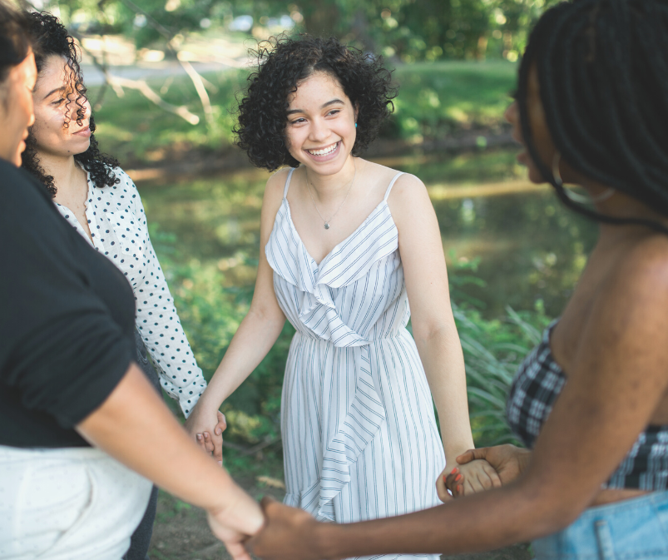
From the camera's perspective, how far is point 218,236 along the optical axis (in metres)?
10.3

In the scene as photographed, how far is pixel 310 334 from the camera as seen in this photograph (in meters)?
2.49

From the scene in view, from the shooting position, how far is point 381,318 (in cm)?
242

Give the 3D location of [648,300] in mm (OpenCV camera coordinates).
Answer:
(499, 33, 1091)

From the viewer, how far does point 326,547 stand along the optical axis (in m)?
1.43

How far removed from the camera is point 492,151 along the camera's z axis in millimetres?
15955

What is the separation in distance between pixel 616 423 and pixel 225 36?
28.0 m

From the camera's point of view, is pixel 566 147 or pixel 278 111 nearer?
pixel 566 147

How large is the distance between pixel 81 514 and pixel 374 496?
48.5 inches

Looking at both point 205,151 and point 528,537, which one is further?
point 205,151

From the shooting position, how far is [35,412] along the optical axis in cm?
130

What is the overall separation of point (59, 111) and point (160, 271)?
25.3 inches

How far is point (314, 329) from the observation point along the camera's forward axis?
241 centimetres

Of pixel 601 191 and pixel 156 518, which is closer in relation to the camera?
pixel 601 191

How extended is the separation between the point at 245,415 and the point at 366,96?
2379mm

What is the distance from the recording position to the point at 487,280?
7.73 m

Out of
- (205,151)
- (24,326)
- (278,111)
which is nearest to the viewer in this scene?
(24,326)

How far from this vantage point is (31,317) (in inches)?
44.5

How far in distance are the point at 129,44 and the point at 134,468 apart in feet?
71.1

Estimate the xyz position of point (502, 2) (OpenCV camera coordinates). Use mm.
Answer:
(3809, -6253, 15337)

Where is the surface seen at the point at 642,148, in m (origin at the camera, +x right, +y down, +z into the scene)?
(0.53, -0.22, 1.17)

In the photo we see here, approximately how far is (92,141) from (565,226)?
8503 millimetres

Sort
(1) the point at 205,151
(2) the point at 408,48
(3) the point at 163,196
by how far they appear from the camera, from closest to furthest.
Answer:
(3) the point at 163,196, (1) the point at 205,151, (2) the point at 408,48
